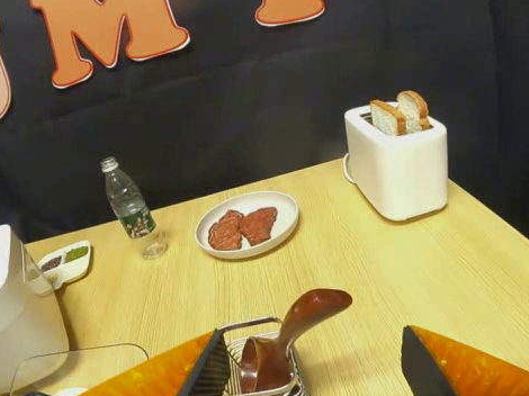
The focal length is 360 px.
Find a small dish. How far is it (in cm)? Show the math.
Location: (245, 204)
Edge pixels: (196, 242), (299, 208)
Span in pixels = √((299 − 196)² + (242 − 208)²) = 108 px
Physical span ≈ 21.0 cm
Depth = focal length × physical span / span in pixels = 360 × 21.0 / 108 = 70.0 cm
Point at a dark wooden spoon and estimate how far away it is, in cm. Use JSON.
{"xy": [266, 369], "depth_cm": 28.7}
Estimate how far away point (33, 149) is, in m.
0.742
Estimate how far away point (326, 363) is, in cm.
35.8
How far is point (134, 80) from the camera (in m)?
0.738
